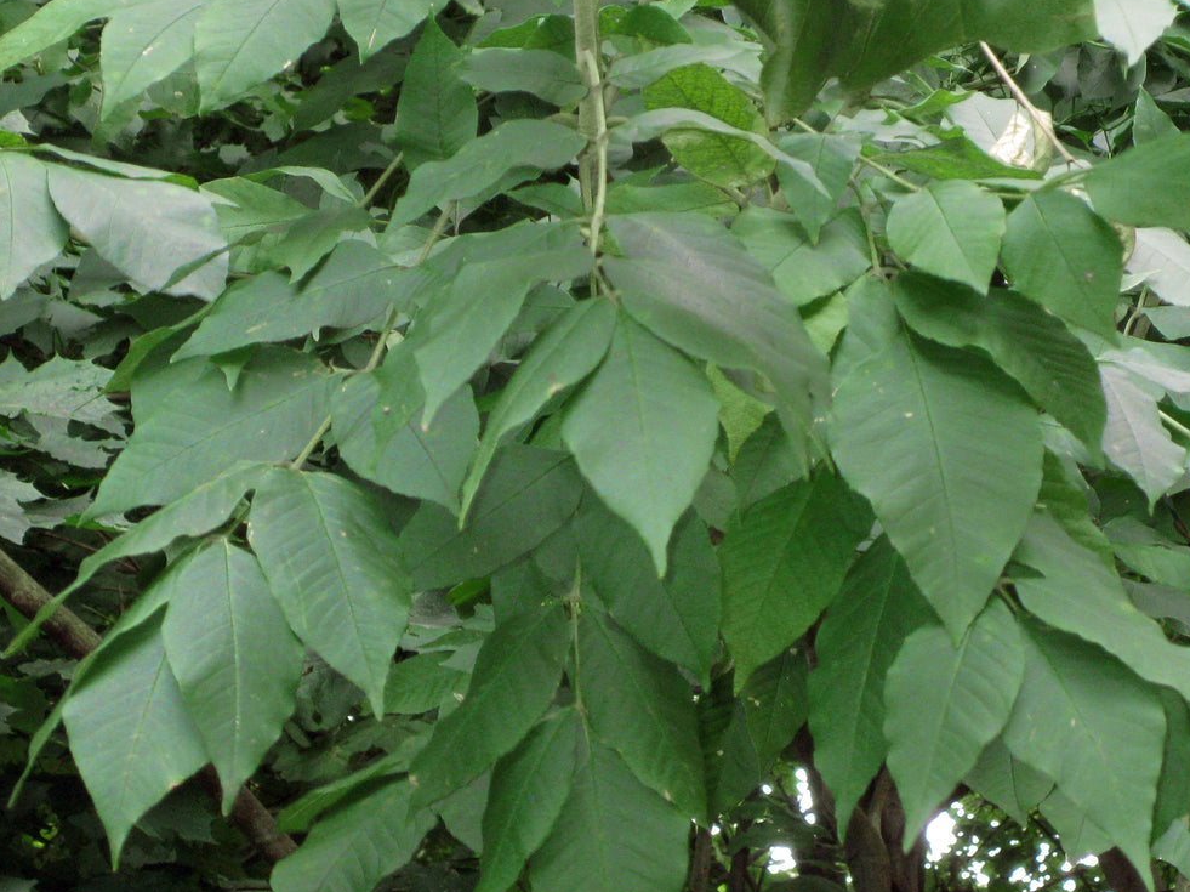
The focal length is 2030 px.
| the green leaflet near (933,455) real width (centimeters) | 6.9 |
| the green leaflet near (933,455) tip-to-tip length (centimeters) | 11.6 |
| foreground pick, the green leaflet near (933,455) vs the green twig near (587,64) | green leaflet |
